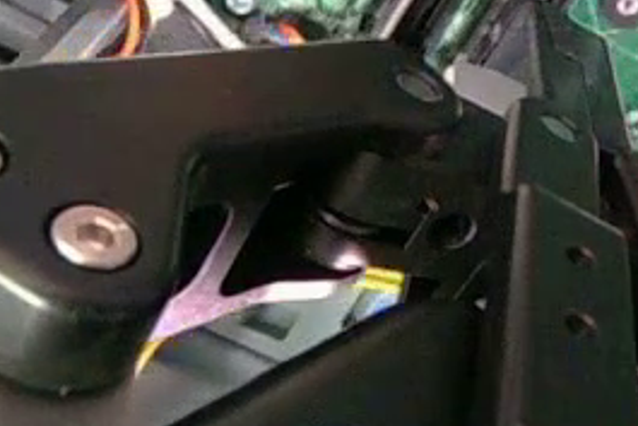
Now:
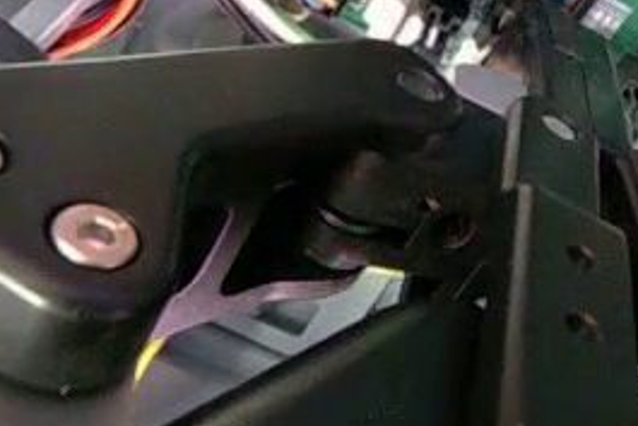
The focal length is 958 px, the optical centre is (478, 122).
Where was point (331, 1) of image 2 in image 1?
[304, 45]
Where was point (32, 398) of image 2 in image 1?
on the gripper
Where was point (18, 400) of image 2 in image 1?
on the gripper
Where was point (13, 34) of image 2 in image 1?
hidden
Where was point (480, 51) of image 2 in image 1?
hidden
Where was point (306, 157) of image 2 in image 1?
on the gripper
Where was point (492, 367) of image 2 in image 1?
on the gripper
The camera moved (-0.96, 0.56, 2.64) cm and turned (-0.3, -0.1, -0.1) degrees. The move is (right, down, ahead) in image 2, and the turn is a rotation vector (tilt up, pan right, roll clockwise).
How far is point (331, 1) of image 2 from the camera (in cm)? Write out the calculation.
Match in image 1: (304, 45)
Lens distortion: small
Corrected for the turn = (304, 45) rotated by (0.3, 0.1, 0.1) degrees = (306, 40)
Parallax in y = 40 - 1 = 39 px
Pixels from centre = 40 - 122 = -82 px
Depth = (focal length · move down - pixels from centre · move ahead) / parallax = (958 · 0.56 - (-82) · 2.64) / 39 = (536.48 - (-216.48)) / 39 = 752.96 / 39 = 19.3 cm
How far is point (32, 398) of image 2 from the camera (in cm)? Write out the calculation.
Match in image 1: it moves with the camera, so can't triangulate
Depth by eye ≈ 7.0 cm
